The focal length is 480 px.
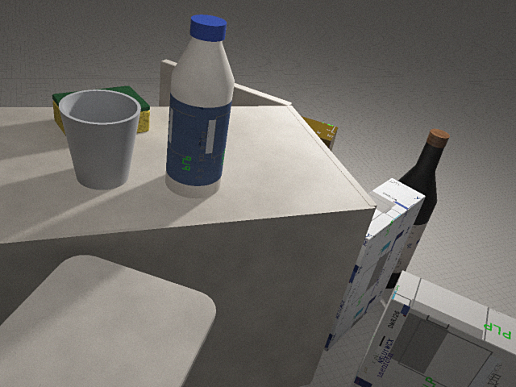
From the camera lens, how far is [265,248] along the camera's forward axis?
1.610 feet

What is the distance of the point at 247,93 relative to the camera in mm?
713

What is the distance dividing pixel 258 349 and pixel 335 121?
3.169 ft

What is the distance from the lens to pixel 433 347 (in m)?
0.530

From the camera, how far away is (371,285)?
0.742 metres

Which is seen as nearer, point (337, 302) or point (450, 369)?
point (450, 369)

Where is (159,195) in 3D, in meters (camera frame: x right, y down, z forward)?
(-0.096, 0.002, 0.468)

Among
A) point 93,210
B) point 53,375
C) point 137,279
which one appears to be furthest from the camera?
point 93,210

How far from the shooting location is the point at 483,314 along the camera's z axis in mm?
527

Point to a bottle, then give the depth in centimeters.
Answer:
(199,111), 42.0 centimeters

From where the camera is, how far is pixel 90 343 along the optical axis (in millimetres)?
338

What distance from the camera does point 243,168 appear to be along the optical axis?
534mm

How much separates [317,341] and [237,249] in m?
0.227

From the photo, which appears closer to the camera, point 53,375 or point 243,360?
point 53,375

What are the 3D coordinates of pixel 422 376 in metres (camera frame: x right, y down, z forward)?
(0.191, 0.212, 0.556)

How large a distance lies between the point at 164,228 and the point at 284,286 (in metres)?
0.172

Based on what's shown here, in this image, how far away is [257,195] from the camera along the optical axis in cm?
49.5

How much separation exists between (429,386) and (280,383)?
20.0 centimetres
